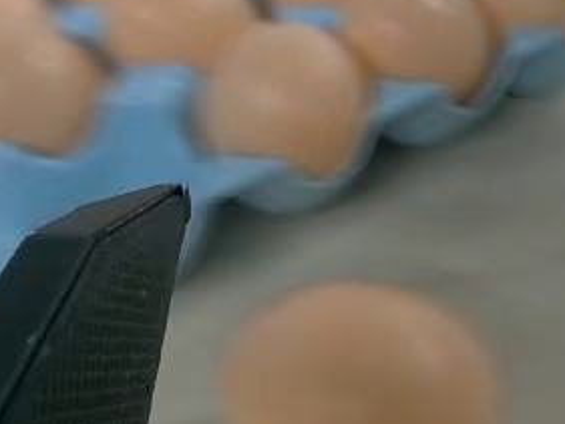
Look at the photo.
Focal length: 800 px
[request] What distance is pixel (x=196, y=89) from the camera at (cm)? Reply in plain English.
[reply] 21.6 cm or so.
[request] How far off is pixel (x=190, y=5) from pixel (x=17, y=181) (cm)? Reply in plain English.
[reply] I get 6.7 cm.
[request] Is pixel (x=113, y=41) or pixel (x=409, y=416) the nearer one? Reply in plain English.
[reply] Pixel (x=409, y=416), by the look of it.
